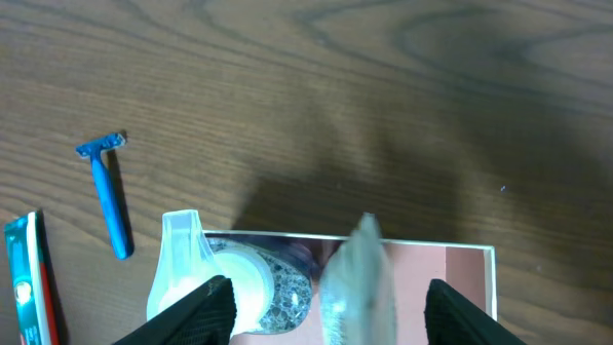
Input: Am I, at my fingertips, closer than 730 mm to the toothpaste tube near (39, 340)?
a. Yes b. No
Output: a. Yes
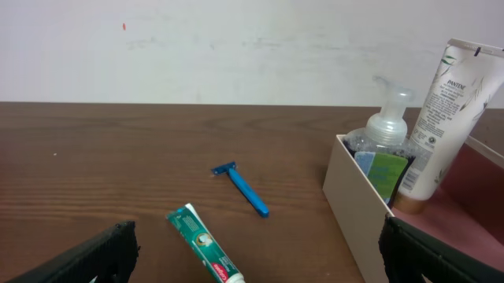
Input: Am I, at my fingertips, closer than 620 mm to the tube near (468, 81)?
a. Yes b. No
Output: a. Yes
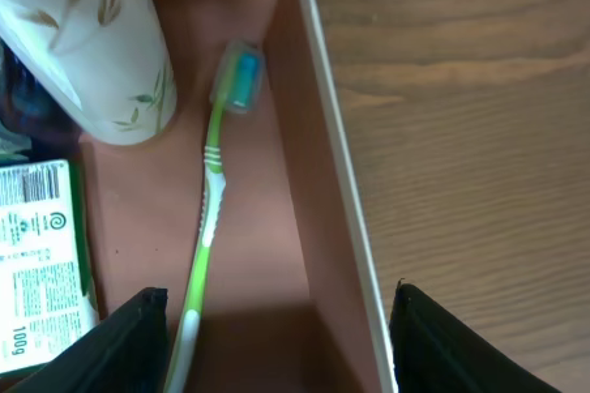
Input: Am I, at my fingertips, closer than 65 mm to the green-and-white toothbrush near (236, 81)?
a. No b. Yes
Output: a. No
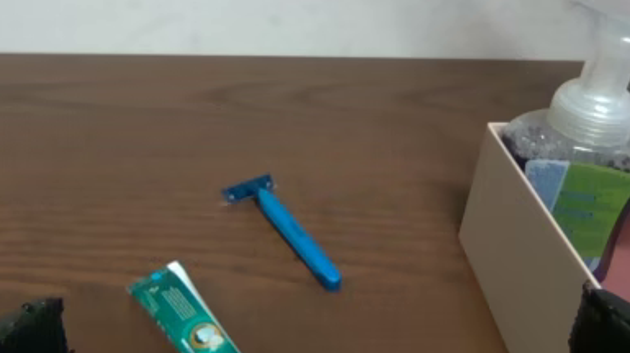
Input: Am I, at my fingertips, closer than 100 mm to the toothpaste tube near (166, 294)?
a. No b. Yes
Output: a. No
